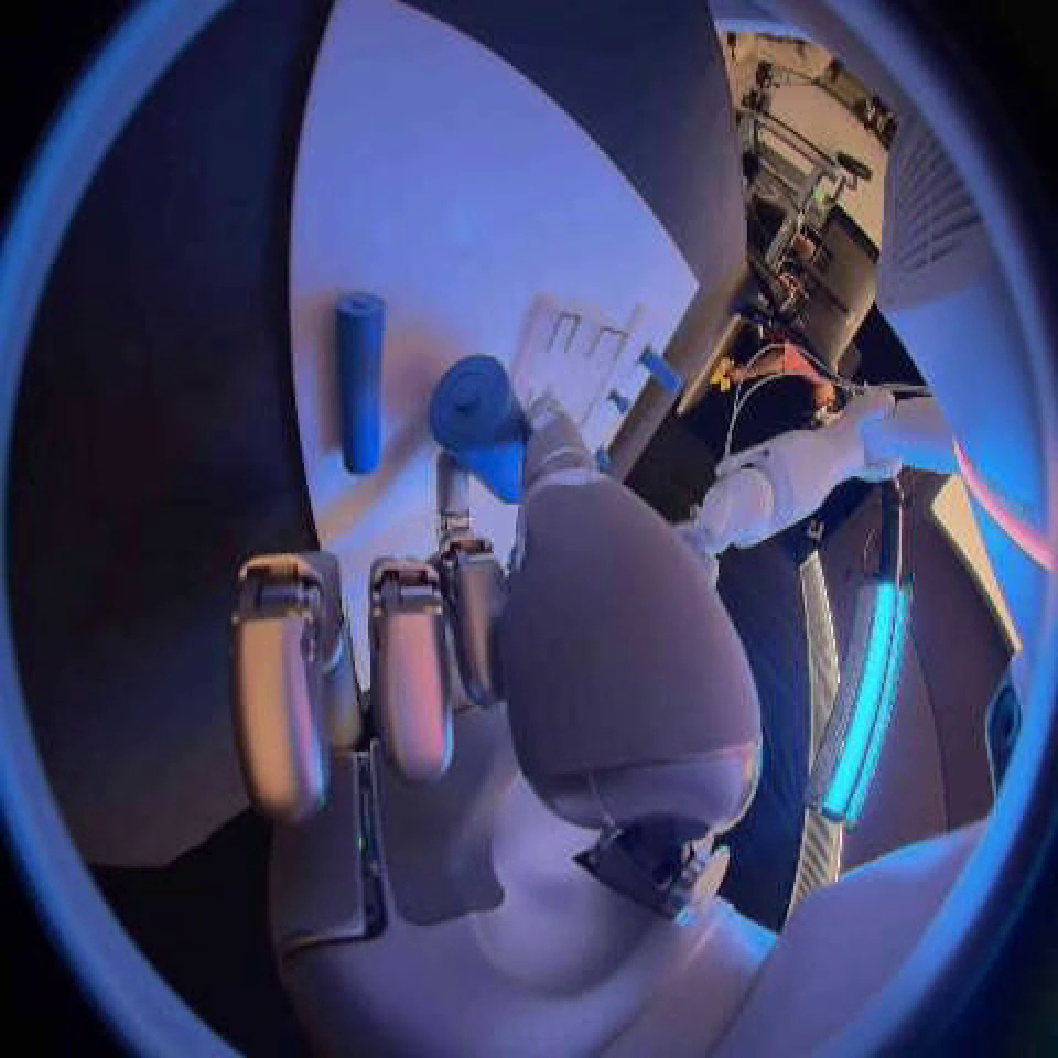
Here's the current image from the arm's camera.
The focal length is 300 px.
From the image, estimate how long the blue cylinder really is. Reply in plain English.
I'd guess 1.9 inches.
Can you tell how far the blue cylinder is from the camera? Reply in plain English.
2.9 inches or so.
